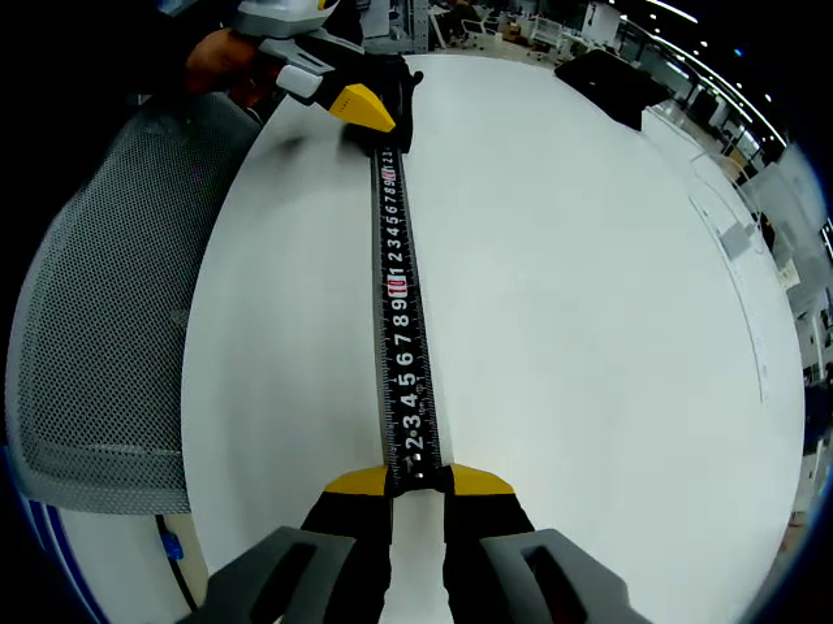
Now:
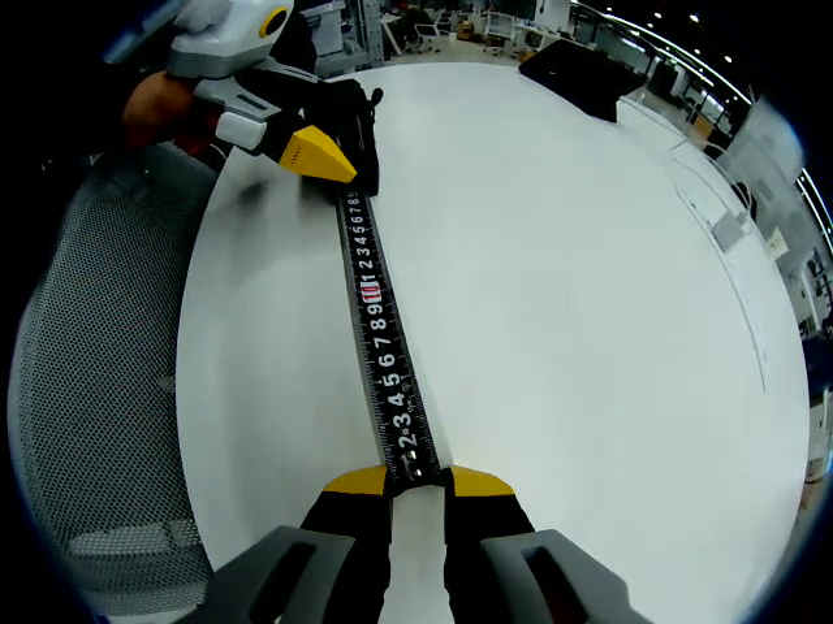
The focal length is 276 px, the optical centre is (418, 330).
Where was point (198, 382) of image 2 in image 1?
[213, 292]
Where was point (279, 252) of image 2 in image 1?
[312, 190]
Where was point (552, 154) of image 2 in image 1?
[573, 147]
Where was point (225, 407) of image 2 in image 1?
[235, 314]
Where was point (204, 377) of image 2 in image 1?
[221, 288]
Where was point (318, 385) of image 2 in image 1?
[329, 298]
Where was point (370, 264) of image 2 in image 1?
[395, 202]
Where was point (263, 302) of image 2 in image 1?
[291, 227]
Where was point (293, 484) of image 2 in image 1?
[284, 389]
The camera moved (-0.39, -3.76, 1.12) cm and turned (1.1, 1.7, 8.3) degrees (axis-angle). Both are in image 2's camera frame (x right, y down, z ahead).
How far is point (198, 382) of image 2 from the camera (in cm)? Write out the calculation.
Same point in image 1: (213, 292)
Lens distortion: too large to triangulate
Depth: about 14.0 cm
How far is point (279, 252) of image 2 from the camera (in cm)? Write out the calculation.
Same point in image 1: (312, 190)
Lens distortion: too large to triangulate
Depth: about 17.4 cm
